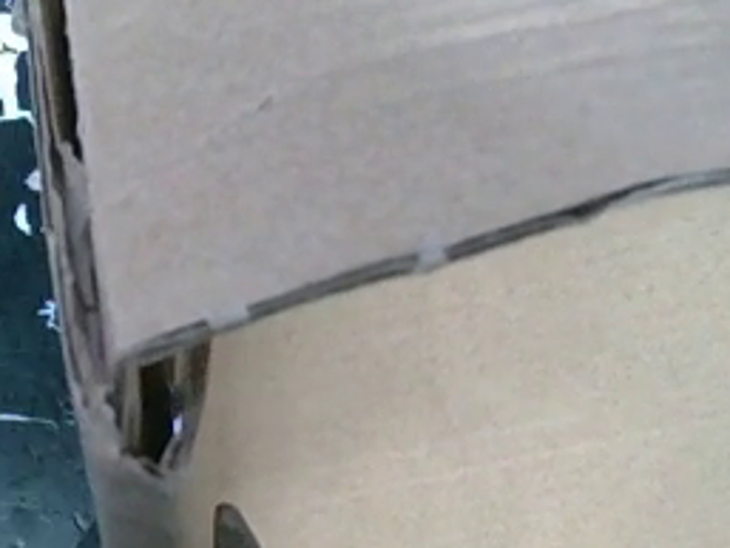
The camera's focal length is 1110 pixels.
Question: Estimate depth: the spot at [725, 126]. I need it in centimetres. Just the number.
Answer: 7.6

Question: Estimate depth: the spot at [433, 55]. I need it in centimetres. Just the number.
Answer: 8.1

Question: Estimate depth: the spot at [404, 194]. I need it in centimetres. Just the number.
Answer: 7.2

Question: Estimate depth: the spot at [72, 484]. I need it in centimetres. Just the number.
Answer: 21.8

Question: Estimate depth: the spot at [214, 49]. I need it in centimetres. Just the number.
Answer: 8.2

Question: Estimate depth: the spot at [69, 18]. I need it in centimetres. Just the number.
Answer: 8.5

